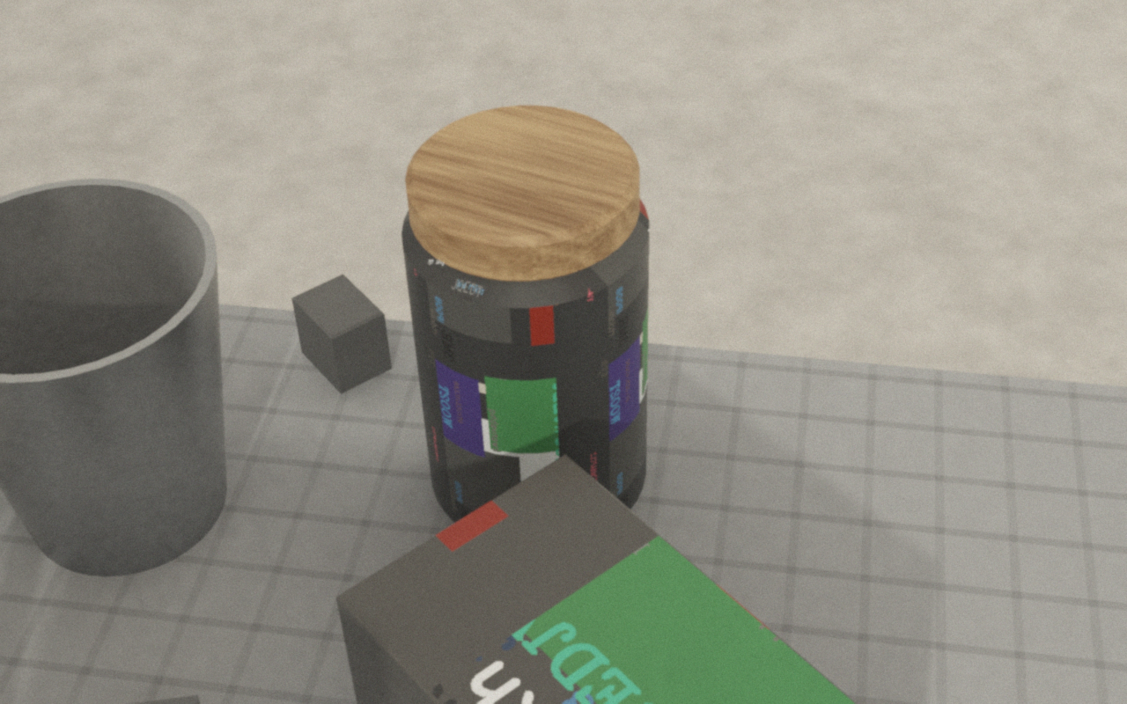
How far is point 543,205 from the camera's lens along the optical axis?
0.41 m

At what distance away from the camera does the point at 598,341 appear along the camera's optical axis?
0.42m

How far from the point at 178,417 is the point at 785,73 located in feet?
4.80

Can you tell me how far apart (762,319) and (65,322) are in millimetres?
1074

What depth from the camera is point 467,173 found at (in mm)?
418

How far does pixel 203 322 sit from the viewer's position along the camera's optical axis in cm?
43.5

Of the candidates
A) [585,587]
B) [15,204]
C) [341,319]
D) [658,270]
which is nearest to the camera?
[585,587]

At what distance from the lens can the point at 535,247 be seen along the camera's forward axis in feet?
1.31

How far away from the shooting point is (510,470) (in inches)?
17.76

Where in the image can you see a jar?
[528,302]

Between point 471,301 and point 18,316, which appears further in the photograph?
point 18,316

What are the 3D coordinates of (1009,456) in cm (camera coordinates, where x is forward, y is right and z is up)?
(50.5, 14.2, -3.3)

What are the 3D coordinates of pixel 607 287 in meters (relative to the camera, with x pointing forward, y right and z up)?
(0.414, 0.011, 0.017)

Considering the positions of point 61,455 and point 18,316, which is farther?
point 18,316

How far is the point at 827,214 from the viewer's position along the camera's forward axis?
5.327 ft

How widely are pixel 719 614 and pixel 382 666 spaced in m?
0.08

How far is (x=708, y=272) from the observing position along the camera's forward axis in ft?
5.12

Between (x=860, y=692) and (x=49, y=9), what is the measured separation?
1767mm
